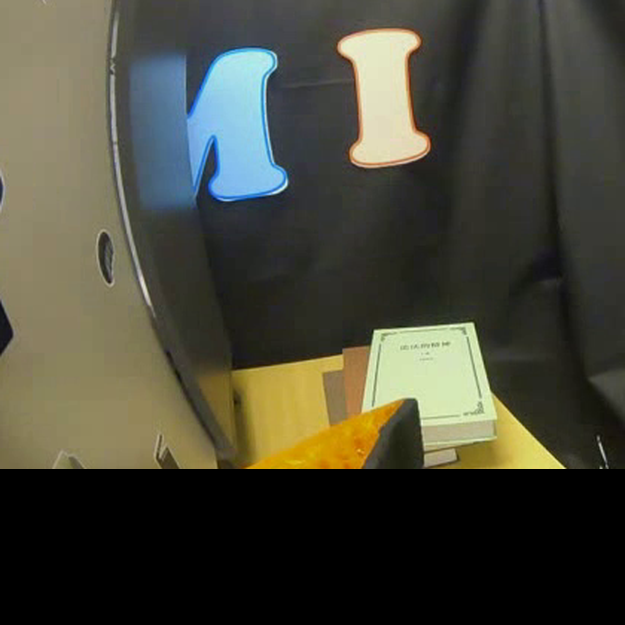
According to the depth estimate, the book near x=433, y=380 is 53.6 cm from the camera.
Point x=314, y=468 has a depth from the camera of 11.3 cm.
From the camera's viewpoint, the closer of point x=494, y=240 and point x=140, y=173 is point x=140, y=173.
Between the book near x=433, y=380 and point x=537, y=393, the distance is 37.4 cm.
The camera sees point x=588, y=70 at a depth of 63.8 cm.
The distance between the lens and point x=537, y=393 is 76.6 cm.
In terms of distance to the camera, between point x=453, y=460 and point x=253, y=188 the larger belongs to point x=253, y=188.
